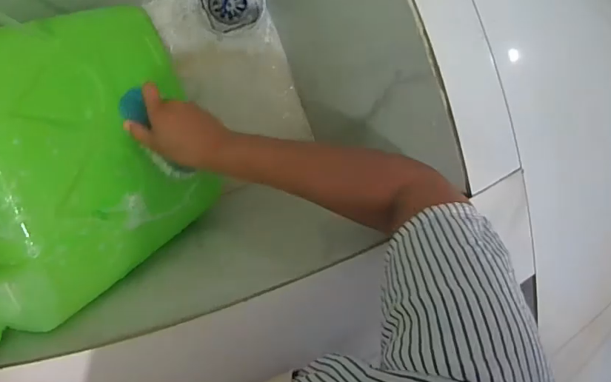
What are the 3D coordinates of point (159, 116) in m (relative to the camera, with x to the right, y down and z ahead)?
(-0.156, -0.081, 0.469)

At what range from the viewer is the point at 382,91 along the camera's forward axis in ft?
1.752

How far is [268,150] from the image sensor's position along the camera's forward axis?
1.360 feet

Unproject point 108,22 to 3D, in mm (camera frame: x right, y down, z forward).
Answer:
(-235, -207, 493)

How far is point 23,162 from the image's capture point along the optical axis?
1.215 feet

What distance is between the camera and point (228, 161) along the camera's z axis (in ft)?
1.453

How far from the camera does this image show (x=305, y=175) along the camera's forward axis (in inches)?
15.72

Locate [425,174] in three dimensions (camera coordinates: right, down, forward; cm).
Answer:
(9.5, -1.0, 35.2)

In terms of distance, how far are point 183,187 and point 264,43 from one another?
344 millimetres

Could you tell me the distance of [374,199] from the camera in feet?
1.210

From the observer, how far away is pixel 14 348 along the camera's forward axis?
14.63 inches

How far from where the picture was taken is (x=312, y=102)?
30.18 inches

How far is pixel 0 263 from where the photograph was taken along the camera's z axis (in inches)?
15.07
